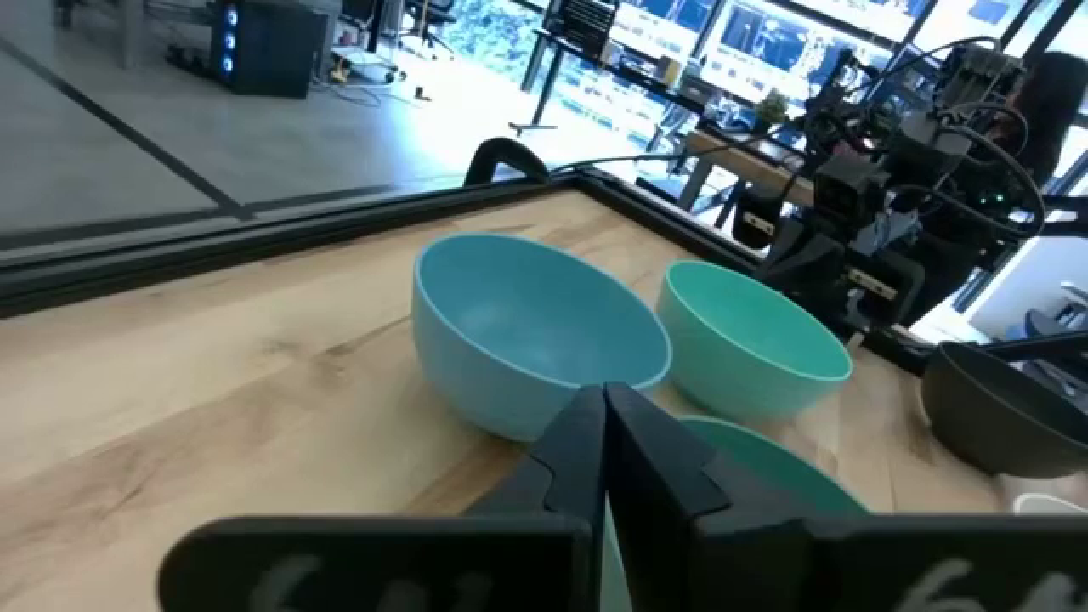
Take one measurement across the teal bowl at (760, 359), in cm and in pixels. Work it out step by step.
Actual span ≈ 12.5 cm
Opposite edges: (657, 308), (827, 393)
Span in the image = √((827 − 657)² + (393 − 308)²) = 190 px
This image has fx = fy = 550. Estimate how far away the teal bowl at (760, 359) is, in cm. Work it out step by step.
Distance = focal length × actual span ÷ span in the image = 550 × 12.5 ÷ 190 = 36.2 cm
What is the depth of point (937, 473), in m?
0.474
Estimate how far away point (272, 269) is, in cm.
36.6
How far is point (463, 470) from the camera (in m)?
0.284
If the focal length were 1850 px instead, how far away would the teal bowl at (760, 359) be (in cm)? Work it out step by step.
Distance = focal length × actual span ÷ span in the image = 1850 × 12.5 ÷ 190 = 121.7 cm
